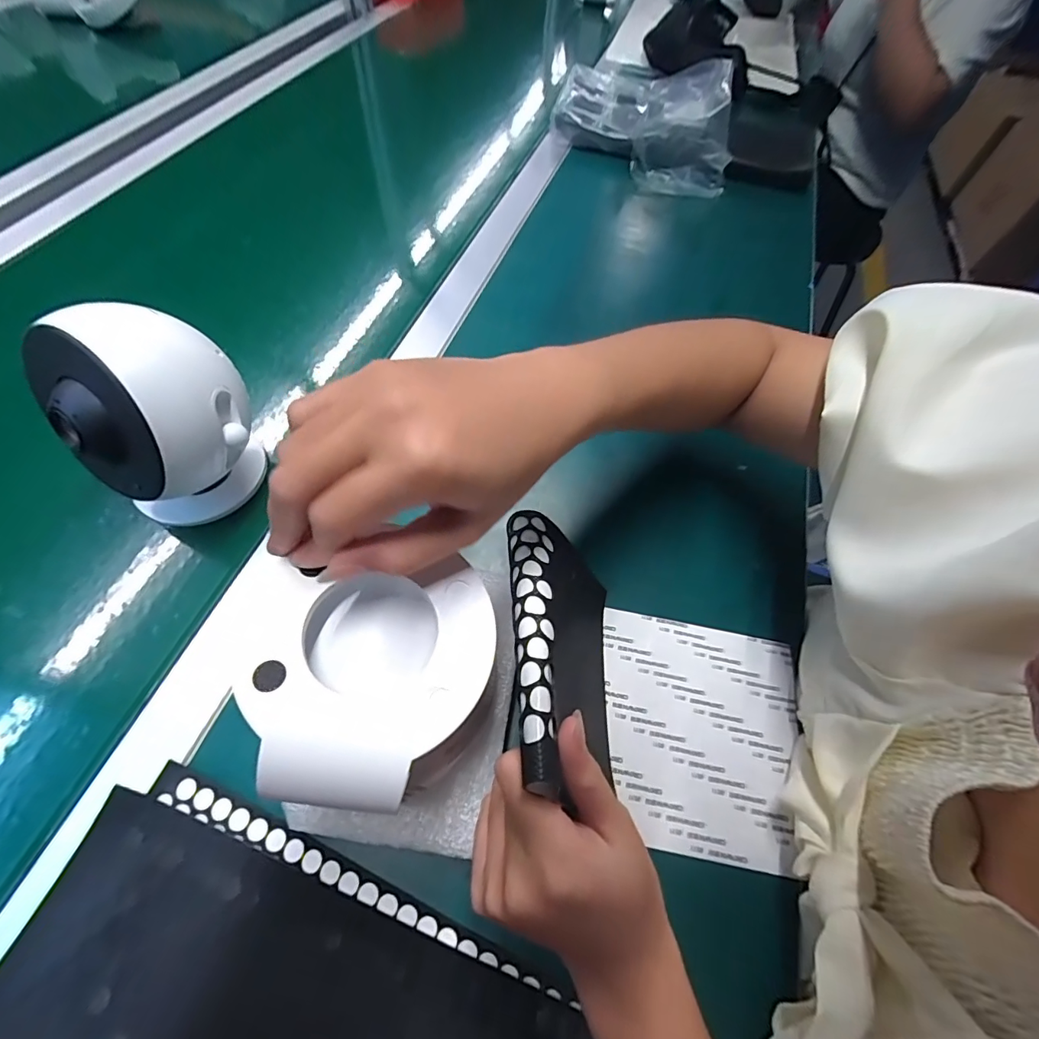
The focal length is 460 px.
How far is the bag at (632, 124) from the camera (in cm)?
64.2
